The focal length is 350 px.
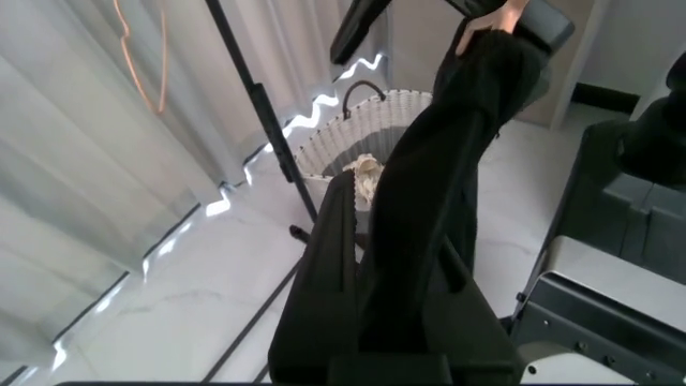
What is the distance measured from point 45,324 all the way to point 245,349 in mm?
744

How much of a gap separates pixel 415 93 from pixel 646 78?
3.245 ft

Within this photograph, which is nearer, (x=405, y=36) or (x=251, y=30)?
(x=251, y=30)

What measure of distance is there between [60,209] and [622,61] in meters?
2.082

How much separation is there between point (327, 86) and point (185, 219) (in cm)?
95.7

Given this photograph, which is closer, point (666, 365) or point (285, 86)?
point (666, 365)

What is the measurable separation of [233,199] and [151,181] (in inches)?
13.05

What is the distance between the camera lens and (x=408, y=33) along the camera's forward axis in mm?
1578

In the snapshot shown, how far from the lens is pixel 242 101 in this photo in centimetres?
149.9

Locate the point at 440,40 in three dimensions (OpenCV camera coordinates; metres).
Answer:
(0.435, -0.678, 1.503)

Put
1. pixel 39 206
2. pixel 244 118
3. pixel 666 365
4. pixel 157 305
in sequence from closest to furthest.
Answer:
pixel 666 365 → pixel 39 206 → pixel 157 305 → pixel 244 118

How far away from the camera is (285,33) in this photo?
1473 millimetres

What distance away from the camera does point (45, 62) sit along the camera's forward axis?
3.062 ft

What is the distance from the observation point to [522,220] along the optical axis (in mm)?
1239

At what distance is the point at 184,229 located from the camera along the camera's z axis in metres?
1.483

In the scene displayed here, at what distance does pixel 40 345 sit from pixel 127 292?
0.290 meters

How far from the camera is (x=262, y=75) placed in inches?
59.39

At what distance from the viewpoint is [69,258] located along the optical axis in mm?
1211

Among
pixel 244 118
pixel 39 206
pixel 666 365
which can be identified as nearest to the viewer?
pixel 666 365

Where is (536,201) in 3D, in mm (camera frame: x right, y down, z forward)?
(722, 18, 1273)

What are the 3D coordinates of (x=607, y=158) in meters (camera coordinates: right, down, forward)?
(0.350, -0.050, 0.451)

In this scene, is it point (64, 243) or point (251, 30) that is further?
point (251, 30)

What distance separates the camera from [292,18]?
1.477 m
